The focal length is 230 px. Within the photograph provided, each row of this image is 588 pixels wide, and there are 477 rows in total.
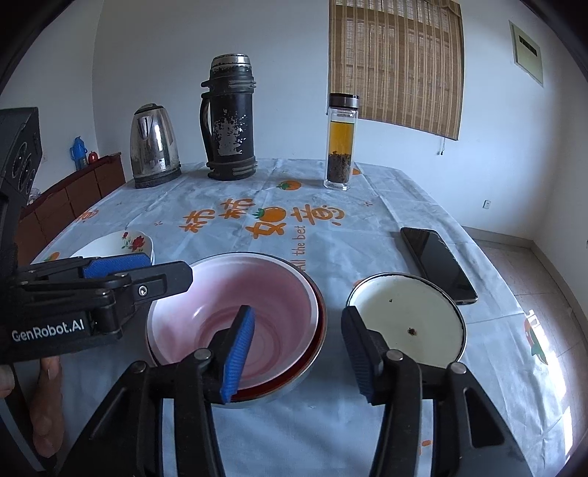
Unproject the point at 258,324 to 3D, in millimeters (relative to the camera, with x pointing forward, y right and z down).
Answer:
(180, -32, 60)

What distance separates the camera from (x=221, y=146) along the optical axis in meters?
0.482

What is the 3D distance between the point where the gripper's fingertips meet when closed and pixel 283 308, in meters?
0.041

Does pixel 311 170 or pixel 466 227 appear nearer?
pixel 311 170

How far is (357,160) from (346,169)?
140.8cm

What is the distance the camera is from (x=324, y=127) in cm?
154.5

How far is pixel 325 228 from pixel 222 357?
0.291m

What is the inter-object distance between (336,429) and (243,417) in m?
0.069

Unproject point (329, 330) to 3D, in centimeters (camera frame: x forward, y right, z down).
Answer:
(20.0, 3.1, 7.2)

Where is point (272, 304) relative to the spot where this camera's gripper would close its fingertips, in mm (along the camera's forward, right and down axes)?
(48, -20, 5)

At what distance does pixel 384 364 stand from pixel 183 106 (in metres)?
2.147

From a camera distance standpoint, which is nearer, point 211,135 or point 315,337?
point 315,337

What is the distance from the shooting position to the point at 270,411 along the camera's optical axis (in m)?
0.137

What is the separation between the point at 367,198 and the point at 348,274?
0.253m

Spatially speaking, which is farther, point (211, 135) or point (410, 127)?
point (410, 127)

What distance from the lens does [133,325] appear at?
184 mm

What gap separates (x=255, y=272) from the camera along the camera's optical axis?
18.3 centimetres

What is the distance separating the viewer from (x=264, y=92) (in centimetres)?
140.3

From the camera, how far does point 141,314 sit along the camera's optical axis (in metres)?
0.197

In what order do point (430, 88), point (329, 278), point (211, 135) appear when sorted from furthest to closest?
point (430, 88) > point (211, 135) > point (329, 278)

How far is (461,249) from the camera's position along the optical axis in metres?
0.311

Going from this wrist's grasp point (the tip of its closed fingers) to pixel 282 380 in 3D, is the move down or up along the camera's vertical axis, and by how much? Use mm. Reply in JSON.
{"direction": "down", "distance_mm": 30}

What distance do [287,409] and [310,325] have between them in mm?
76

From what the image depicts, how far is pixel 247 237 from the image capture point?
1.049 ft

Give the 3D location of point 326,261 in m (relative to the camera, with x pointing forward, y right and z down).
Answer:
(0.283, 0.038, 0.011)

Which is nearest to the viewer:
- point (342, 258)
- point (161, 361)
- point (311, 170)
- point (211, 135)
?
point (161, 361)

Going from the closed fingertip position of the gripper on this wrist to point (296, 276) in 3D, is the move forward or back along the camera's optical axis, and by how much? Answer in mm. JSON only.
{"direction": "forward", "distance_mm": 36}
